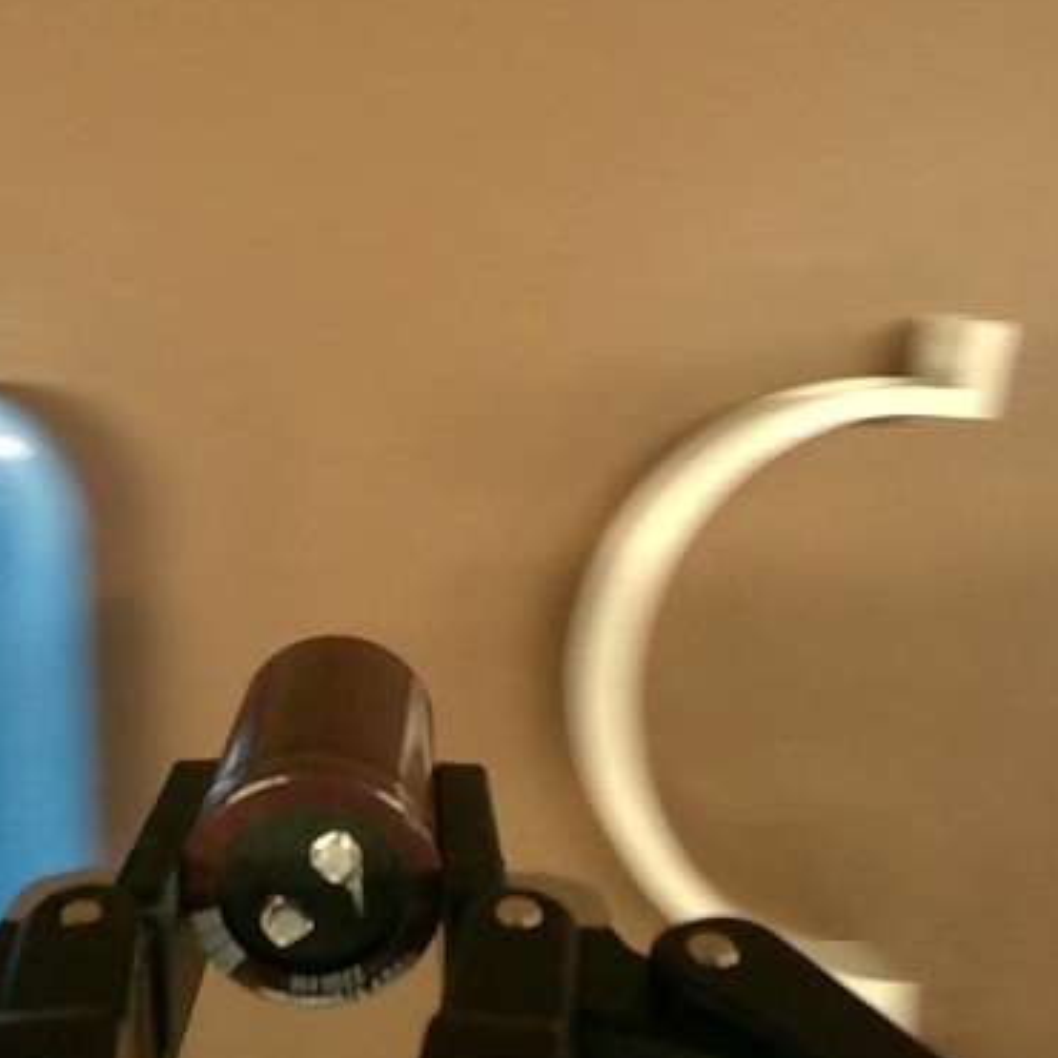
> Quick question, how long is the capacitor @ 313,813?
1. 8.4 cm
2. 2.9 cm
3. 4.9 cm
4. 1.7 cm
3.
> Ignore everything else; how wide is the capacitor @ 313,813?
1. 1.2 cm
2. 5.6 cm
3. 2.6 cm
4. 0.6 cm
3.
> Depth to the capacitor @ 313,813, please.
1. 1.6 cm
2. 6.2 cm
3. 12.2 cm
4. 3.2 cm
3.
